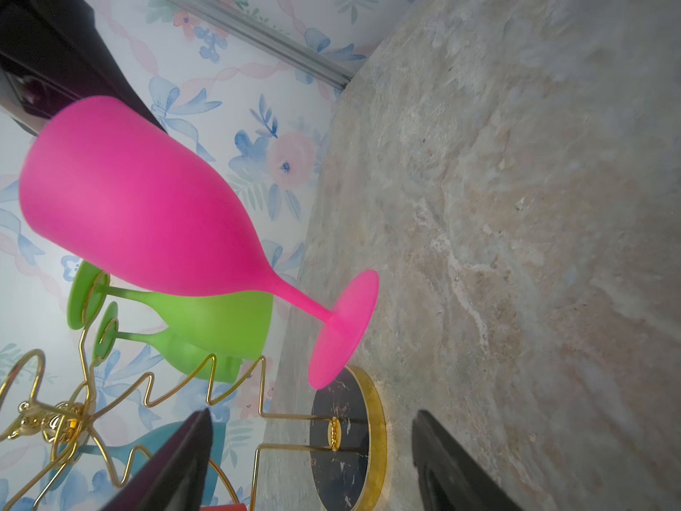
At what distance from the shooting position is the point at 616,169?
0.194 metres

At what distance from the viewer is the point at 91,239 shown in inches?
4.80

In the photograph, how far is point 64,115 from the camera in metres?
0.115

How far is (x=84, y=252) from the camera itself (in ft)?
0.417

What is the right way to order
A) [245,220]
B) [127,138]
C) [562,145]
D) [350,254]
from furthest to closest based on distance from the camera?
[350,254] > [562,145] > [245,220] > [127,138]

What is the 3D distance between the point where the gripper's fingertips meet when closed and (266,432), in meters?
0.656

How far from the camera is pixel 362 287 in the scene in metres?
0.175

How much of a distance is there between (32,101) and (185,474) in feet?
0.640

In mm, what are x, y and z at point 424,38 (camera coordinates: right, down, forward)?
(118, -291, 435)

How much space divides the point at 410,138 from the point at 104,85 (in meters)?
0.346

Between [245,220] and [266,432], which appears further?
[266,432]

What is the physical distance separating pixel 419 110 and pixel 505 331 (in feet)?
0.956

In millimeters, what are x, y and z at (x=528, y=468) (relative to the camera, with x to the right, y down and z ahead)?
(118, 126, 191)

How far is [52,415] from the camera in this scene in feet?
0.733

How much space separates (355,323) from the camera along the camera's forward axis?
15.9 cm

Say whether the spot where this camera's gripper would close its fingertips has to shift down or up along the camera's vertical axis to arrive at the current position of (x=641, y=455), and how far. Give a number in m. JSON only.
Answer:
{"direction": "down", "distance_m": 0.038}

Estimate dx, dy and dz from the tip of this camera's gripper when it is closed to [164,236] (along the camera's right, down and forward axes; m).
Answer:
(-0.073, -0.061, 0.036)

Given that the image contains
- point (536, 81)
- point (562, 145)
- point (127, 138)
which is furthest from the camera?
point (536, 81)

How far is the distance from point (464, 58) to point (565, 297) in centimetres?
27.5

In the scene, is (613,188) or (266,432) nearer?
(613,188)

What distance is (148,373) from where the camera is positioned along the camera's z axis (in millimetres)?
568

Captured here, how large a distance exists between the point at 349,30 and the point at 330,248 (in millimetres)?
469

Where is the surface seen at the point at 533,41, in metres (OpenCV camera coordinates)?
(0.164, -0.171, 0.270)

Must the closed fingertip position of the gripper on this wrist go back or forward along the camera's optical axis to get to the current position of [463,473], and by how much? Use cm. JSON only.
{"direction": "back", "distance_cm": 2.4}

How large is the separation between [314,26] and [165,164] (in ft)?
2.268

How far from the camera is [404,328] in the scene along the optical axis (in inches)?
12.60
